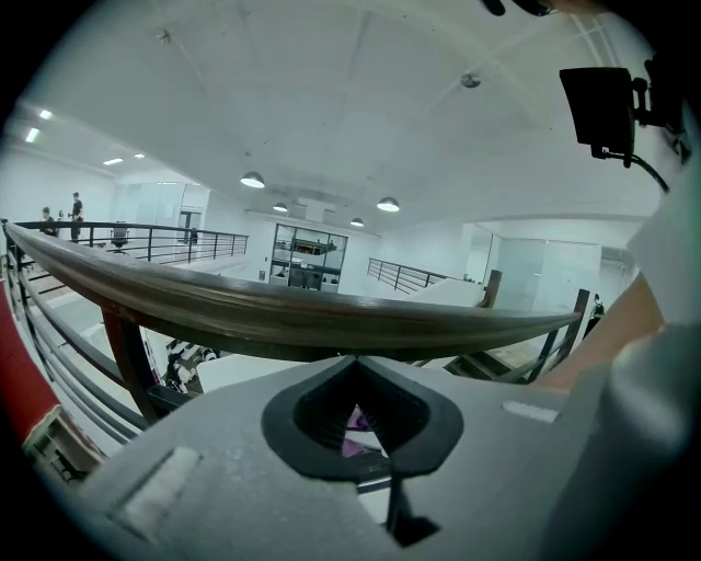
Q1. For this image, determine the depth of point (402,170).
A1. 3.70 m.

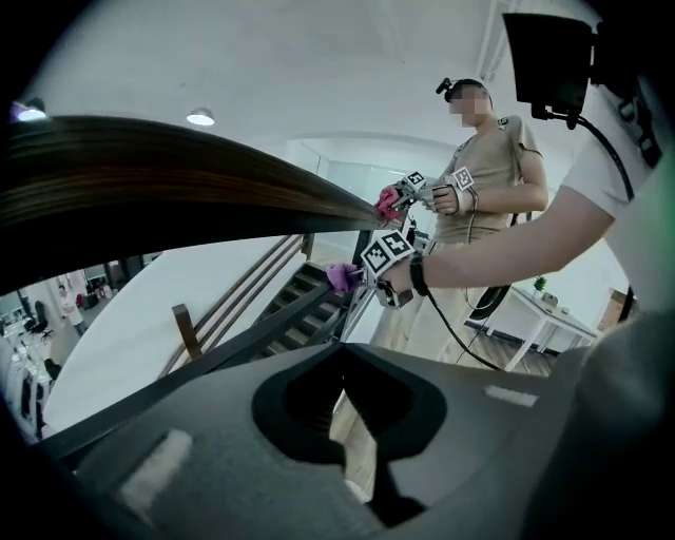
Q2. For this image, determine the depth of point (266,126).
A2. 2.38 m.

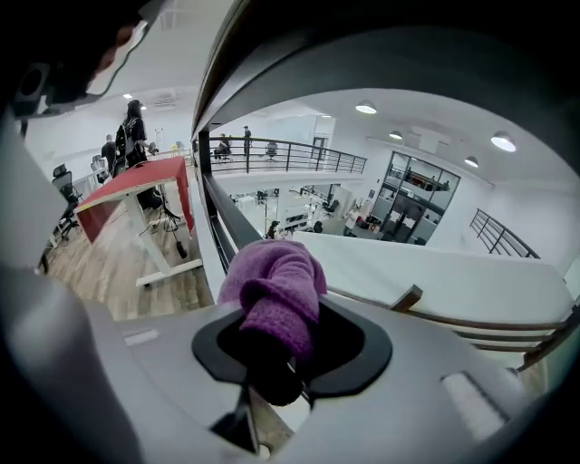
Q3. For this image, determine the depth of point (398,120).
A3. 3.90 m.

